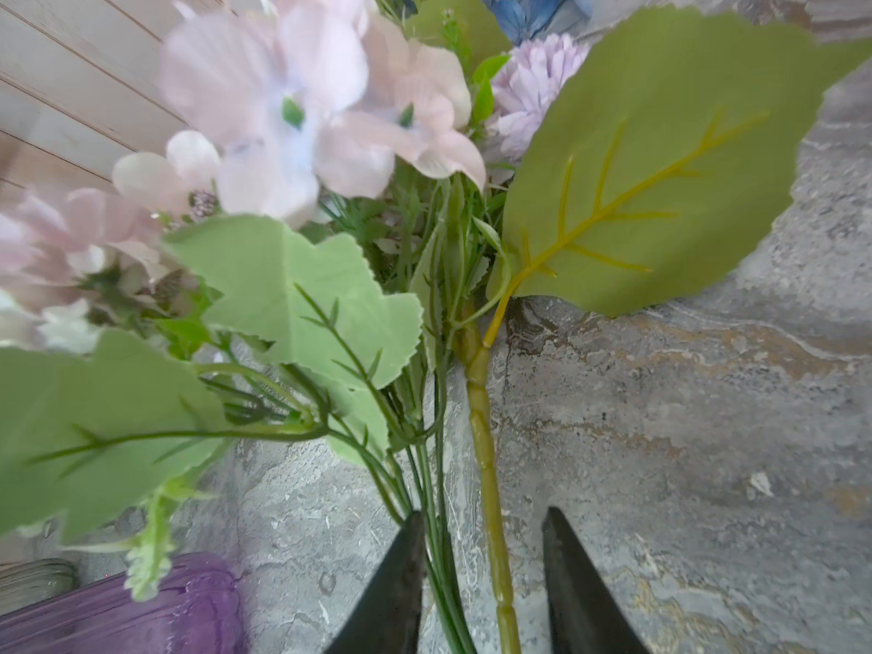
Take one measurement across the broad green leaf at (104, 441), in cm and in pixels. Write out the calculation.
Actual size ≈ 4.0 cm
Endpoints: (104, 332), (105, 521)
Size in pixels = √((105 − 104)² + (521 − 332)²) = 189 px
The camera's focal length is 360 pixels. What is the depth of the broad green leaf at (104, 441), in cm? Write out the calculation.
Depth = focal length × actual size / size in pixels = 360 × 4.0 / 189 = 7.6 cm
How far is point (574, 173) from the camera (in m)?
0.125
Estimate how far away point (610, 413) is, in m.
0.147
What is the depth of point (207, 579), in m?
0.239
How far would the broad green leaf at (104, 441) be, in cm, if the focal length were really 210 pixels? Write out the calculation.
Depth = focal length × actual size / size in pixels = 210 × 4.0 / 189 = 4.4 cm
